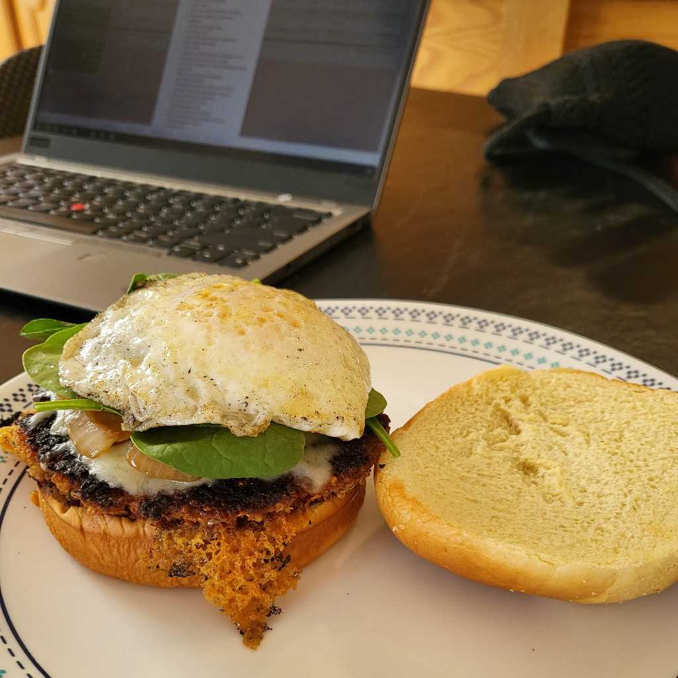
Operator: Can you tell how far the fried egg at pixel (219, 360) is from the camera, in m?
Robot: 0.325
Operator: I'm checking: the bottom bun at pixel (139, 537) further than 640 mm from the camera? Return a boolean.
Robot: false
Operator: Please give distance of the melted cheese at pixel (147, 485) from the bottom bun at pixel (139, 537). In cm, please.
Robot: 1.8
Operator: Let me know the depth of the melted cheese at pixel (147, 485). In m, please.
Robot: 0.329
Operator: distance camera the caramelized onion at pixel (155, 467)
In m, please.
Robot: 0.328
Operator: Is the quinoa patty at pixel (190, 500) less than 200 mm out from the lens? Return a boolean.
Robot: false
